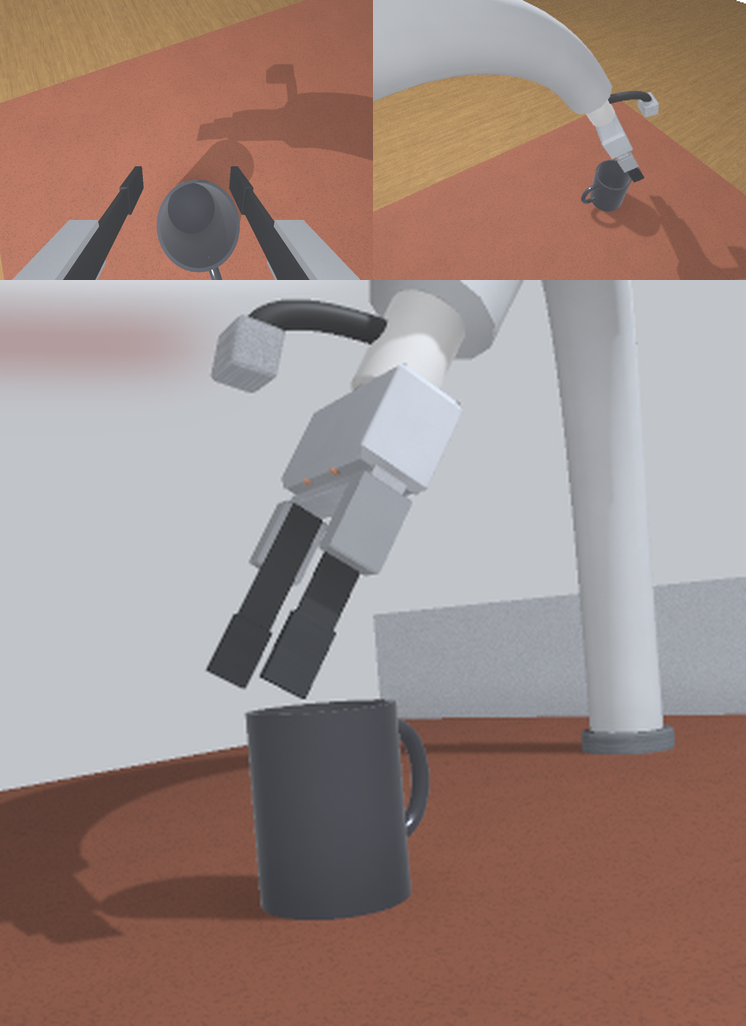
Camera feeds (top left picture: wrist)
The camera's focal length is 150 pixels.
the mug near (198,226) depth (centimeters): 22.2
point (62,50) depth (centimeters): 120.1
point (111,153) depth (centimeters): 24.9
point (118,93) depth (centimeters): 27.8
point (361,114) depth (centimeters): 28.8
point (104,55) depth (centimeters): 120.4
